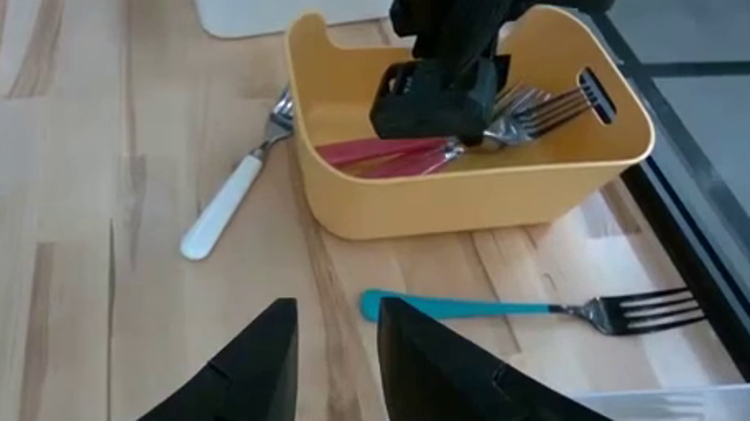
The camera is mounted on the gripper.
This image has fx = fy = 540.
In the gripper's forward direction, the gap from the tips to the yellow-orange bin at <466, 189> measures 186 millimetres.
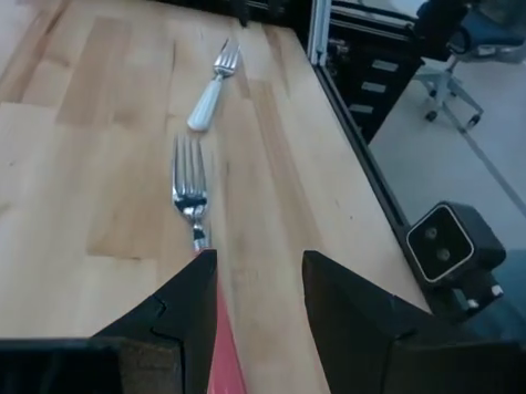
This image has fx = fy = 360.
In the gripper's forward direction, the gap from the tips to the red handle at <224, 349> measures 55 millimetres.
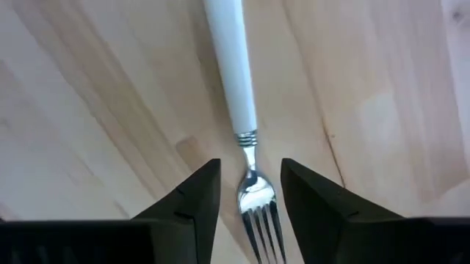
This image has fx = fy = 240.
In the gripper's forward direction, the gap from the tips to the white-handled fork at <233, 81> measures 27 millimetres.
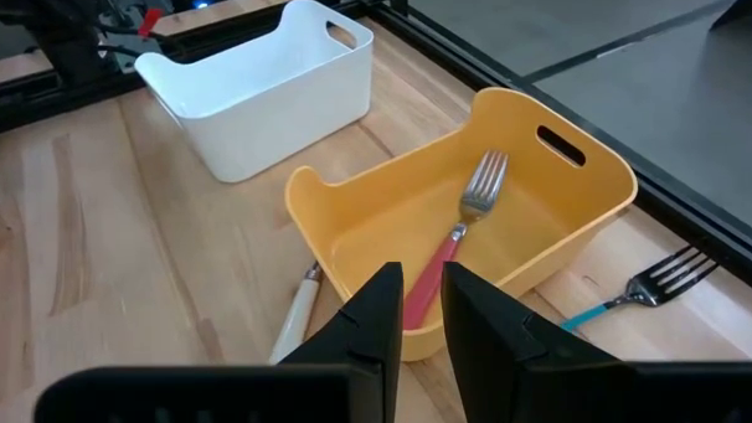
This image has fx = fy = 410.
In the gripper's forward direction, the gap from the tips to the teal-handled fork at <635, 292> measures 149 millimetres.
